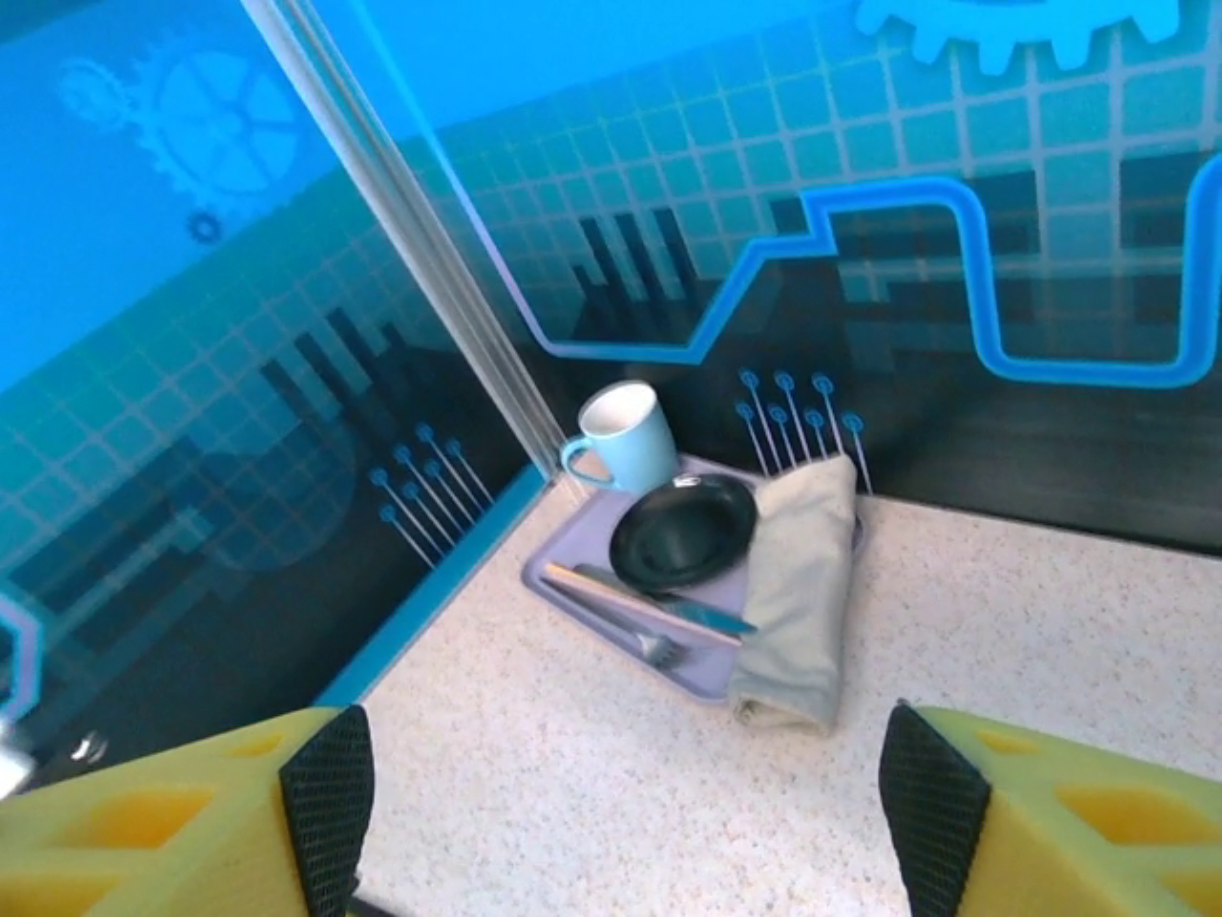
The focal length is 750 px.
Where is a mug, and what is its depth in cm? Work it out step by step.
Location: (629, 436)
Endpoints: (593, 395), (637, 495)
Size in the image = sqrt((637 - 593)**2 + (495 - 395)**2) = 109 px
Physical size ~ 11.5 cm
Depth = focal length * physical size / size in the image = 750 * 11.5 / 109 = 79.1 cm
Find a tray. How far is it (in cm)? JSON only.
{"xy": [600, 518], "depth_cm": 80.6}
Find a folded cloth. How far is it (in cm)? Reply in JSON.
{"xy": [793, 583], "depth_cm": 60.9}
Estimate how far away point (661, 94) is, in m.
0.531
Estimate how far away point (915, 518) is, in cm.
64.4
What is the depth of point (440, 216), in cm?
78.9
